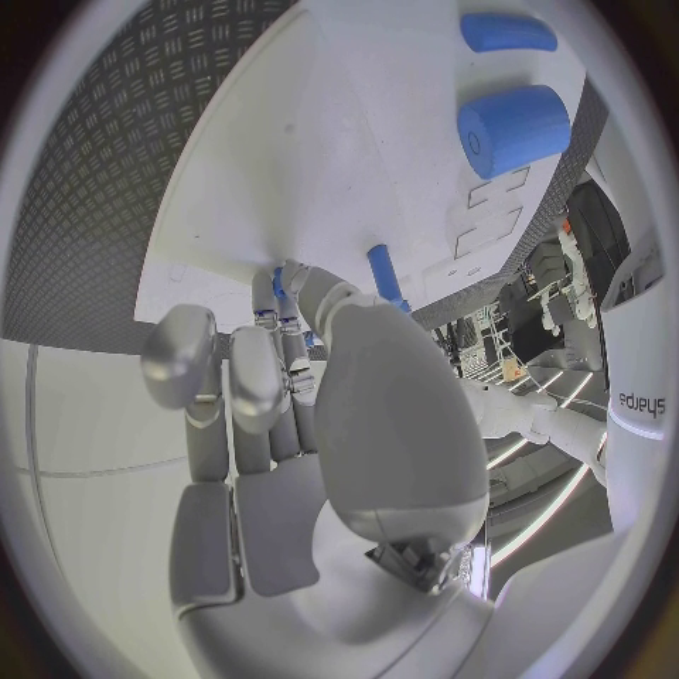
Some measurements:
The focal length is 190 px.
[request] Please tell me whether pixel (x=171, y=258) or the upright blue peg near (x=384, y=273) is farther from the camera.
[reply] The upright blue peg near (x=384, y=273)
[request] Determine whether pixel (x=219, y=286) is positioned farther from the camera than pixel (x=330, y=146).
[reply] Yes
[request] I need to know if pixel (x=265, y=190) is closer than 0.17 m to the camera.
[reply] Yes
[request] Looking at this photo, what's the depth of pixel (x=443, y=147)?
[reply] 0.078 m
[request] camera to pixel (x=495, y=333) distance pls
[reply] 2.267 m
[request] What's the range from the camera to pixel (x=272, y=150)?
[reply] 0.064 m
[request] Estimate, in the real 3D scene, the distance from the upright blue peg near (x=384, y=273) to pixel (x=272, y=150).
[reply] 0.101 m
